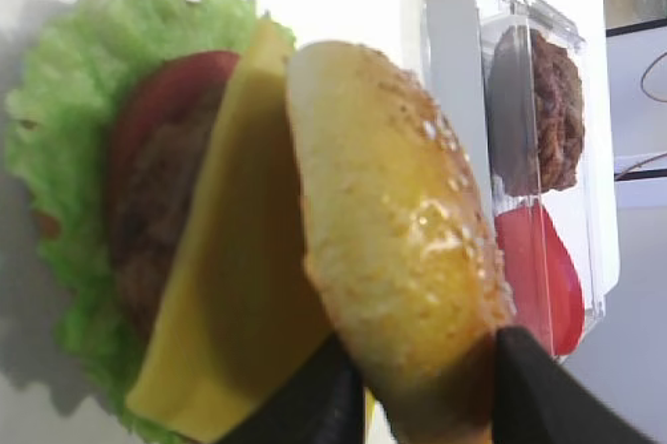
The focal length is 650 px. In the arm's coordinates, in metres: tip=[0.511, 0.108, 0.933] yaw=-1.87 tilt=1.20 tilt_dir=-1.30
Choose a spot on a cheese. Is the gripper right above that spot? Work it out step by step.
Cheese: at (226, 307)
Going straight down, the gripper lands at: (427, 399)
Gap right in the picture ≈ -0.019 m
Gap up in the picture ≈ 0.017 m
Picture right, in the arm's axes = (cos(yaw), sin(yaw)) = (cos(-1.87), sin(-1.87)) = (-0.295, -0.956)
Picture up, in the arm's axes = (-sin(yaw), cos(yaw)) = (0.956, -0.295)
Move = gap right × picture right + gap up × picture up = -0.019 × (-0.295, -0.956) + 0.017 × (0.956, -0.295) = (0.022, 0.013) m
Goal = tip + move = (0.511, 0.108) + (0.022, 0.013) = (0.533, 0.121) m
Distance to move = √(0.022² + 0.013²) = 0.026 m
Lined up (within 0.02 m)? 0.026 ≥ 0.02, so no
